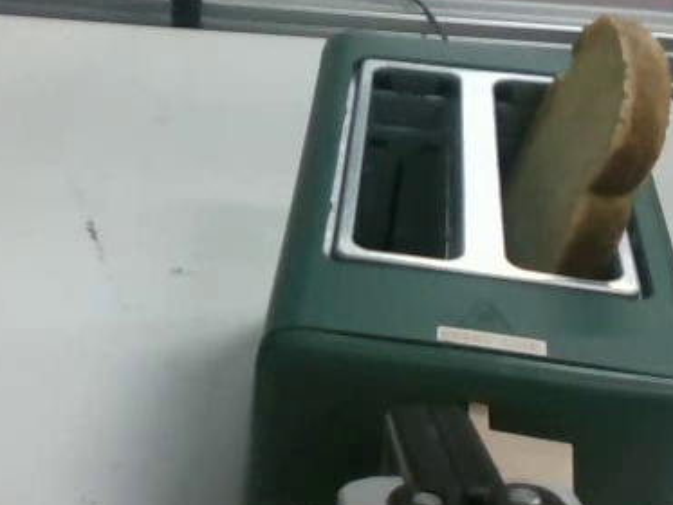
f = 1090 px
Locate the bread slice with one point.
[590, 145]

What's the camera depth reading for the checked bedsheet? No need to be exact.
No checked bedsheet in view

